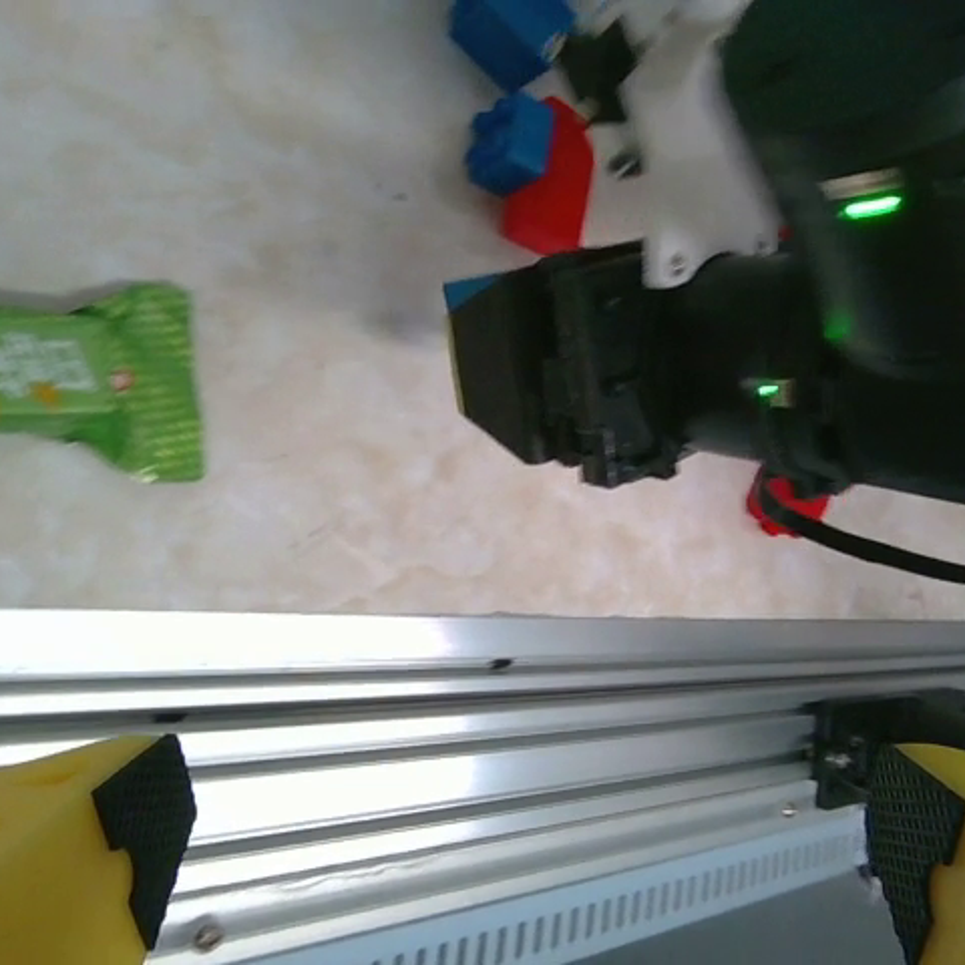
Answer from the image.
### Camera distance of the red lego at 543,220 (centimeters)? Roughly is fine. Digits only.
35

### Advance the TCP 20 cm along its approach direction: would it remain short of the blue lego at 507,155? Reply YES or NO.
YES

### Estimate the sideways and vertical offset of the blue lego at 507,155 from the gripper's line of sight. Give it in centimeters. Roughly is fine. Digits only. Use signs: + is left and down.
(1, -5)

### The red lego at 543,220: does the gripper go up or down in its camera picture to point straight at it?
up

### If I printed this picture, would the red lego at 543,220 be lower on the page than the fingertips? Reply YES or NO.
NO

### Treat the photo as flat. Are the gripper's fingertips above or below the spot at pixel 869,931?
above

